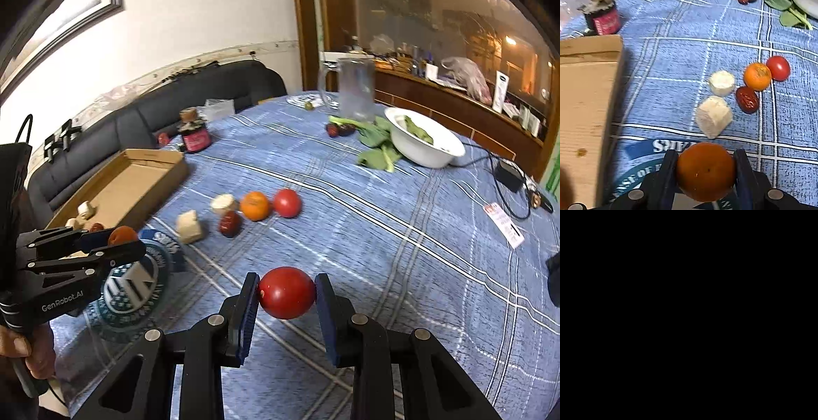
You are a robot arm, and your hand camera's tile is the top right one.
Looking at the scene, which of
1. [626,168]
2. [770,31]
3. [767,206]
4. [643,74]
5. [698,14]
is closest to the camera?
[767,206]

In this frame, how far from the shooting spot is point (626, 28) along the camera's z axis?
32.7cm

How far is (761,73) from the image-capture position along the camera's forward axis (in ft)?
0.703

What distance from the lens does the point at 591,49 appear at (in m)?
0.248

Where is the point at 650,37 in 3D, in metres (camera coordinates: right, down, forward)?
(-0.059, -0.101, 0.296)

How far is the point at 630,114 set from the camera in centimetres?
21.4

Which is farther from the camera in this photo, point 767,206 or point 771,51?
point 771,51

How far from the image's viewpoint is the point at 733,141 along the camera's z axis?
190 millimetres

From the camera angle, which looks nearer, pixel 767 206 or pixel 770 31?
pixel 767 206

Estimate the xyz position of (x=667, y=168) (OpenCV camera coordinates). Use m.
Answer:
(-0.011, 0.032, 0.101)

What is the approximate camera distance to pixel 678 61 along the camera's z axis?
26.5cm

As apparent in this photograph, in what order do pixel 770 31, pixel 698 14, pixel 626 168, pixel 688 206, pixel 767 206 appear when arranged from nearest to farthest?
pixel 767 206, pixel 688 206, pixel 626 168, pixel 770 31, pixel 698 14

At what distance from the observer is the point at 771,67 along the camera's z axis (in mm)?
231

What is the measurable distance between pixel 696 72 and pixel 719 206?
0.521 feet

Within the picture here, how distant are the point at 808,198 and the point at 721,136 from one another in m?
0.102

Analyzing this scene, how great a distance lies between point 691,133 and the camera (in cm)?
19.9

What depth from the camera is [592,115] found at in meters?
0.209

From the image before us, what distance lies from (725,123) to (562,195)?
6.25 inches

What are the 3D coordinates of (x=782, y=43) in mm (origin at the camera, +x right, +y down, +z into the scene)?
(139, -93, 278)

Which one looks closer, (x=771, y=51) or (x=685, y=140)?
(x=685, y=140)

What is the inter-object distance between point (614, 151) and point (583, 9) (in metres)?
0.245

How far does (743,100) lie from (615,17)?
9.62 inches

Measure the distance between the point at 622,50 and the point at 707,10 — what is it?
19.9cm
